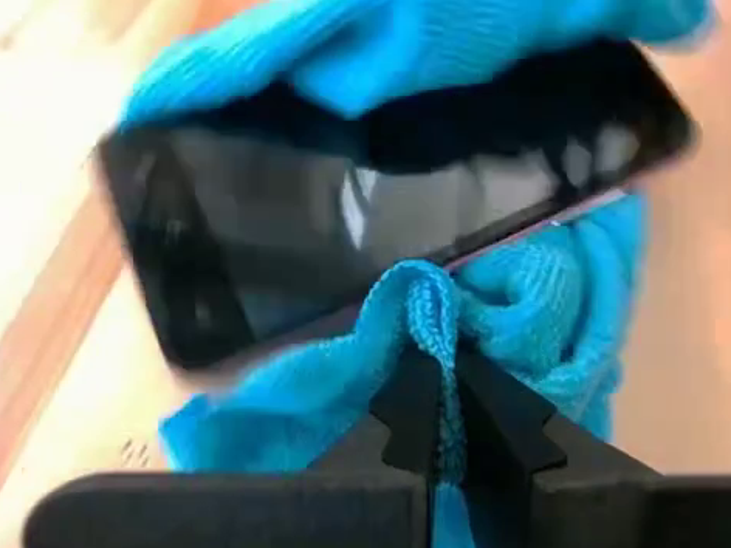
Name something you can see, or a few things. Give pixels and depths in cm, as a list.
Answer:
- black phone (380, 198): 14.3 cm
- cloth (429, 313): 10.0 cm

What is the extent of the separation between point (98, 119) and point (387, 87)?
0.111m

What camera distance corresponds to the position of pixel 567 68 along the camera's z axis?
156 mm

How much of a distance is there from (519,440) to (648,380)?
8.8cm

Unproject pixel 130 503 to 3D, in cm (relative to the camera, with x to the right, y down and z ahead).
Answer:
(-1.6, 1.6, 3.6)

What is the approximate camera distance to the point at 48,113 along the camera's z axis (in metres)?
0.181

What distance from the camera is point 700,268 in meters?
0.147

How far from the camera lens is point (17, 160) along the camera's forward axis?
0.561ft

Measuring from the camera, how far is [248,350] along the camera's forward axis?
0.127m

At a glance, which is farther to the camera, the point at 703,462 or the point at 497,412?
the point at 703,462

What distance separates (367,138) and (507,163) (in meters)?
0.041

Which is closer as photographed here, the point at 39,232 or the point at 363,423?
the point at 363,423

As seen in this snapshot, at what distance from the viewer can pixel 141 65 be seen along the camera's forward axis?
7.60 inches

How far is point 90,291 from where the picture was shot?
0.146m

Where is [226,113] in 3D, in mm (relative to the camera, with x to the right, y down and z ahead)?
(-40, -47, 149)

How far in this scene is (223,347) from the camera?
0.128 meters

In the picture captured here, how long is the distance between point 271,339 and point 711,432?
4.57 inches

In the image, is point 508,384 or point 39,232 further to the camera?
point 39,232
